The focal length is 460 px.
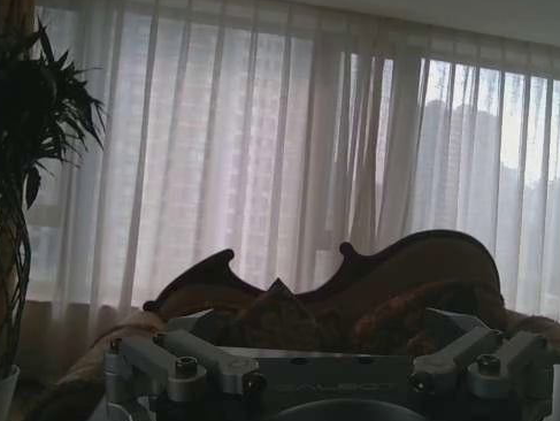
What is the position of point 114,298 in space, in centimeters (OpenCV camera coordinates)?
(-91.6, 48.7, 252.4)

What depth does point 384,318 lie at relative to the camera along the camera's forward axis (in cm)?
184.2

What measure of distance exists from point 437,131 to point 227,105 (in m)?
1.304

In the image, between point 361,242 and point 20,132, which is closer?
point 20,132

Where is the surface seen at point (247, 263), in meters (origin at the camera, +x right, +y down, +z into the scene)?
(-0.185, 0.308, 2.615)

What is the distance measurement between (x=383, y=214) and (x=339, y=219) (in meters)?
0.277

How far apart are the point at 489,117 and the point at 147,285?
232.6 cm

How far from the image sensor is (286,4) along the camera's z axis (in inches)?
104.57

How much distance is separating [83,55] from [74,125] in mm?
676

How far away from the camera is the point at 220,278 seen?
200.1cm

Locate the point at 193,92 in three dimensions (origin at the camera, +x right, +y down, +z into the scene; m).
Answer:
(-0.490, -0.672, 2.588)

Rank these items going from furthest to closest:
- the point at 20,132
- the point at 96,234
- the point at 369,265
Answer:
the point at 96,234
the point at 369,265
the point at 20,132

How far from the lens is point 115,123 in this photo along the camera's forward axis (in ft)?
8.315

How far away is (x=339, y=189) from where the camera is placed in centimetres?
268.6

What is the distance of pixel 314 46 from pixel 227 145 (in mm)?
791

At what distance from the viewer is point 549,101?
286.3 centimetres

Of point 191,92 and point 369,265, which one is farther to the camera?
point 191,92

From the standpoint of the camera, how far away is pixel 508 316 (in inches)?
74.64

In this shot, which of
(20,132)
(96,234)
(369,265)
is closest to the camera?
(20,132)

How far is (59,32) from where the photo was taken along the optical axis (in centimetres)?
250.9

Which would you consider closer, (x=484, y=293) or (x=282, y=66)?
(x=484, y=293)

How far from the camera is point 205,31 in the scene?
2.598m

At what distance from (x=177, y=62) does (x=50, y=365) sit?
182.1 cm
